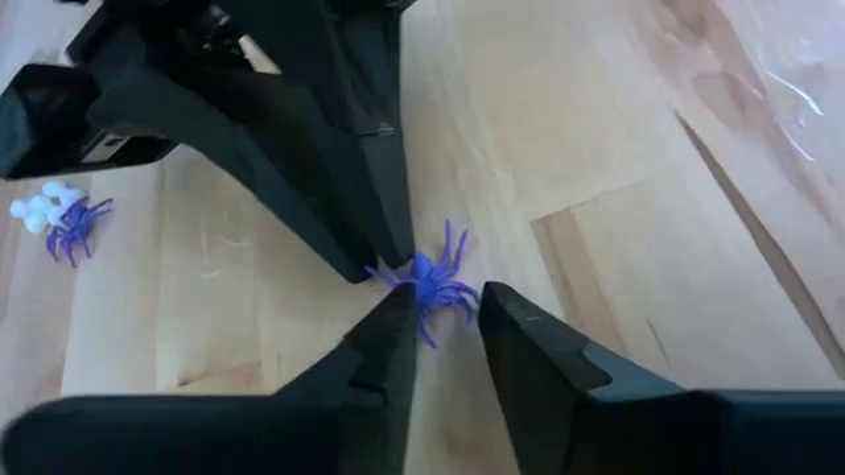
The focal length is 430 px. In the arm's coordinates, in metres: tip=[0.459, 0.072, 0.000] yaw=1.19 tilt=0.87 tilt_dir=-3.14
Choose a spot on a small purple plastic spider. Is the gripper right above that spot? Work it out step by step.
Small purple plastic spider: at (429, 283)
Going straight down, the gripper lands at: (464, 313)
Gap right in the image ≈ -0.009 m
Gap up in the image ≈ 0.008 m
Image right, in the arm's axes = (cos(yaw), sin(yaw)) = (cos(1.19), sin(1.19)) = (0.372, 0.928)
Image up, in the arm's axes = (-sin(yaw), cos(yaw)) = (-0.928, 0.372)
Move = gap right × image right + gap up × image up = -0.009 × (0.372, 0.928) + 0.008 × (-0.928, 0.372) = (-0.011, -0.005) m
New position = tip + move = (0.459, 0.072) + (-0.011, -0.005) = (0.448, 0.067) m
Distance to move = √((-0.011)² + (-0.005)²) = 0.012 m
Lined up (within 0.02 m)? 0.012 < 0.02, so yes
